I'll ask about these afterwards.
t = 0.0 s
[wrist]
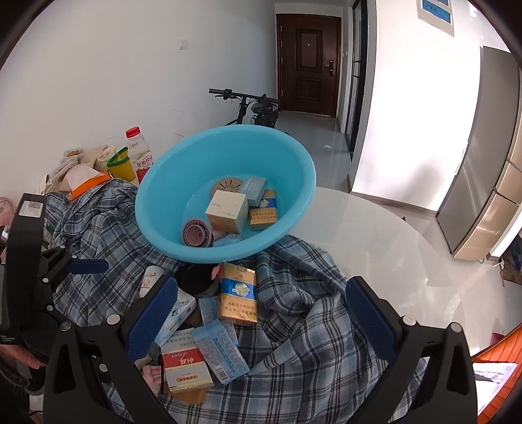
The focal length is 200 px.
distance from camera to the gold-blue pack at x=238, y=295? 25.7 centimeters
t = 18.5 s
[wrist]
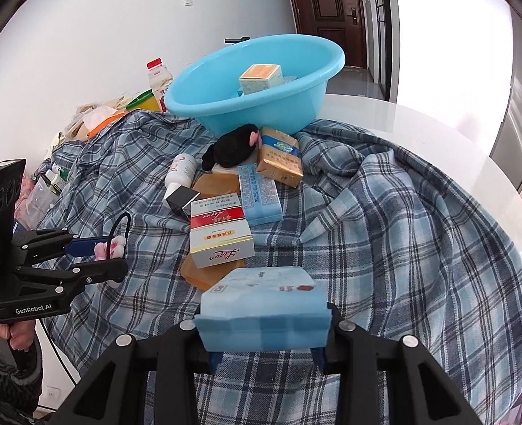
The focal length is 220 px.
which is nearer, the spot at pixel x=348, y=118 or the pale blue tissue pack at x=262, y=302 The pale blue tissue pack at x=262, y=302
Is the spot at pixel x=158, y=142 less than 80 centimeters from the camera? Yes
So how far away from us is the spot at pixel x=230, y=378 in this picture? 14.2 centimeters
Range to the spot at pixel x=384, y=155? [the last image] 22.2 centimeters
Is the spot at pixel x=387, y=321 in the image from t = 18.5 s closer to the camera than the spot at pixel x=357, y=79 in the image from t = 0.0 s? Yes
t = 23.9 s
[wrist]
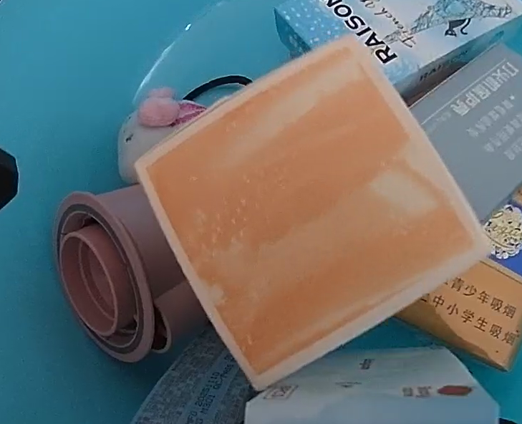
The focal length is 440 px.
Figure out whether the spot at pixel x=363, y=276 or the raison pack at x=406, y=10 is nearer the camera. The spot at pixel x=363, y=276
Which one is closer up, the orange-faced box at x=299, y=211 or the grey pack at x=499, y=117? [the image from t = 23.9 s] The orange-faced box
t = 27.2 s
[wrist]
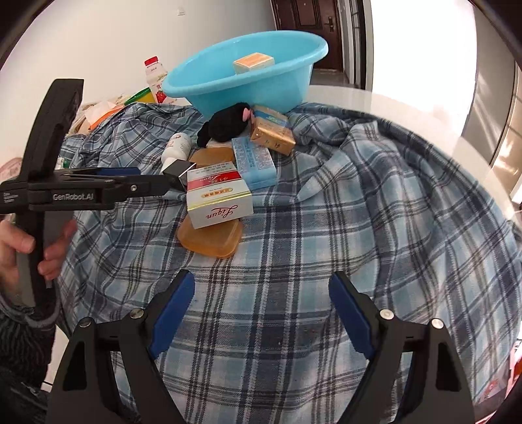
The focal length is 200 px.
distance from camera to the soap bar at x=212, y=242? 17.0 centimeters
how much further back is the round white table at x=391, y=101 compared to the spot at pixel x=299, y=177 13.7 centimeters
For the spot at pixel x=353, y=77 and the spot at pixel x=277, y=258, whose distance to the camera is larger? The spot at pixel x=353, y=77
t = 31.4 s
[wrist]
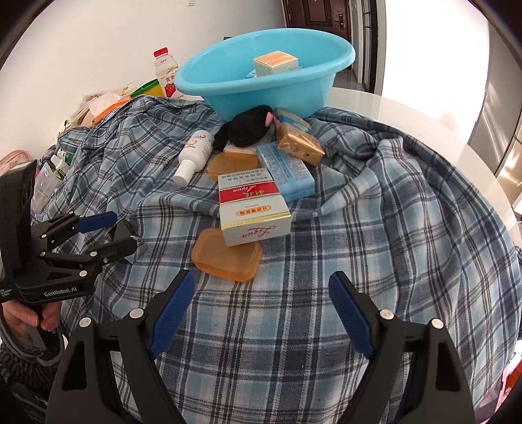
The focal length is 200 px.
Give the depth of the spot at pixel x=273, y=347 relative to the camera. 13.2 centimeters
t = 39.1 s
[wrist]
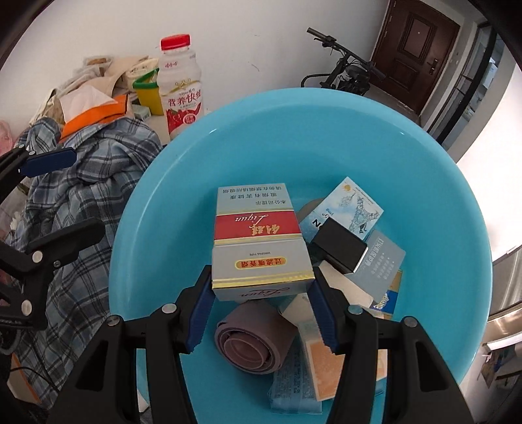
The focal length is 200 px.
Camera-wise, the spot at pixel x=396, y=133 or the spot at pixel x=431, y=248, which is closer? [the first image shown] The spot at pixel x=431, y=248
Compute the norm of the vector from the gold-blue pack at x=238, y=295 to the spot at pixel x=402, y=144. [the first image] 159.2 centimeters
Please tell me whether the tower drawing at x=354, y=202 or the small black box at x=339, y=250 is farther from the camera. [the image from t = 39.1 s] The tower drawing
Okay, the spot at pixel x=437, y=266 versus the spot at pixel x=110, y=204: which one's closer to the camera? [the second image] The spot at pixel x=437, y=266
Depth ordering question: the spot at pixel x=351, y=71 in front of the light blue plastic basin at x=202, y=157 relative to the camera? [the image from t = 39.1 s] No
